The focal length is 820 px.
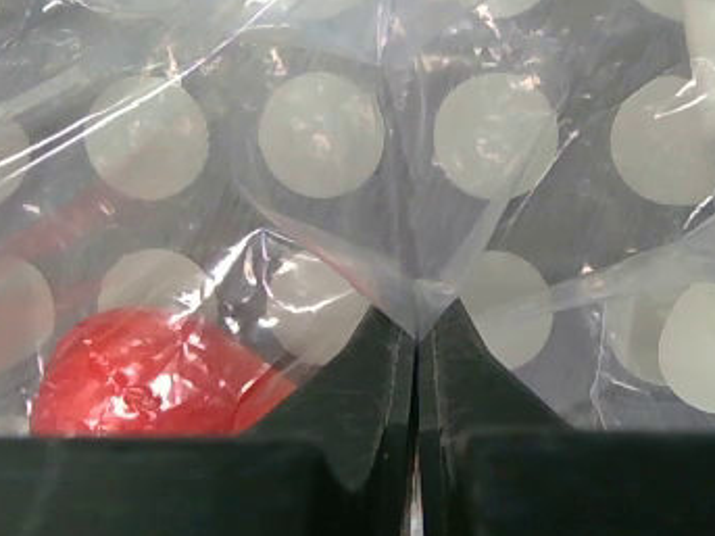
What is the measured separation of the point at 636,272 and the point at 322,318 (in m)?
0.08

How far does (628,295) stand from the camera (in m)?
0.19

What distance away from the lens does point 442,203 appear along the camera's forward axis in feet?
0.63

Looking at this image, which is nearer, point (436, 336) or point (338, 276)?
point (436, 336)

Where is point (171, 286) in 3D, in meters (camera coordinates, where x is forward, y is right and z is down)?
(0.204, -0.044, 0.004)

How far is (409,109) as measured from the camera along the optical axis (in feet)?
0.62

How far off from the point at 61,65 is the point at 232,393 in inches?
3.46

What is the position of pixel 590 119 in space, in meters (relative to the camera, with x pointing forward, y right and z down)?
(0.187, 0.055, -0.035)

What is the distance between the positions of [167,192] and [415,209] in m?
0.06

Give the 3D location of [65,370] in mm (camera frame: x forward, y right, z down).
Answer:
(181, -61, 21)

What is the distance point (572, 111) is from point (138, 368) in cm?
11.2

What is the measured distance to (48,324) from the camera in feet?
0.69

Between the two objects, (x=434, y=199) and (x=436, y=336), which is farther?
(x=434, y=199)

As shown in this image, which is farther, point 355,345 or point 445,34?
point 445,34

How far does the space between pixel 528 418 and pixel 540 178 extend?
0.372 feet

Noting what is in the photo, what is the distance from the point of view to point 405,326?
0.12 m

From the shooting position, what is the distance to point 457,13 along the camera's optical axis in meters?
0.18

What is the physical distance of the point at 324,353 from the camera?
0.20 metres

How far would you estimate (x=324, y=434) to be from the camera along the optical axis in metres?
0.08

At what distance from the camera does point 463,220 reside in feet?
0.63

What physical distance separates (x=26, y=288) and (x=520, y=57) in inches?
5.21
